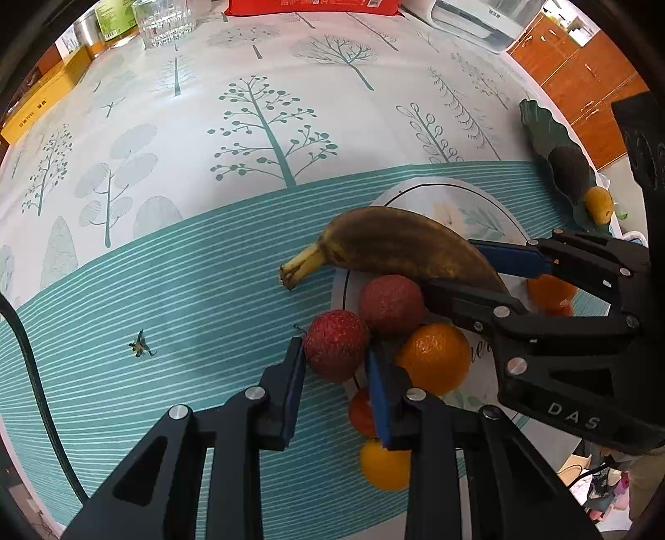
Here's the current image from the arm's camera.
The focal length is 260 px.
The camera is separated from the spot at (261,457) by 113 mm.
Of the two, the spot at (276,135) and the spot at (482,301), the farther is the spot at (276,135).
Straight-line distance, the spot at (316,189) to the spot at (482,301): 111 mm.
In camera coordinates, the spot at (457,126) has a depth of 189 mm.
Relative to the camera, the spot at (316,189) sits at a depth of 147 mm.
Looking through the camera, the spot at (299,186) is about 146 mm away.
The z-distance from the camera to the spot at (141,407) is 104 mm.
